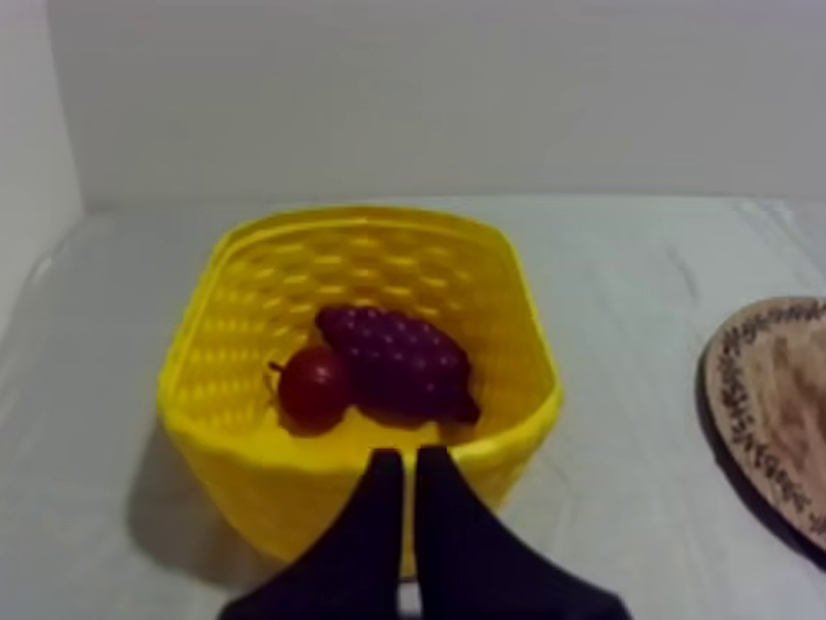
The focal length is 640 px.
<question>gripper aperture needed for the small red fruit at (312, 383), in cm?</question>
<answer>approximately 4.5 cm</answer>
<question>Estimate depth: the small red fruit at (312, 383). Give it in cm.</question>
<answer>approximately 39.1 cm</answer>
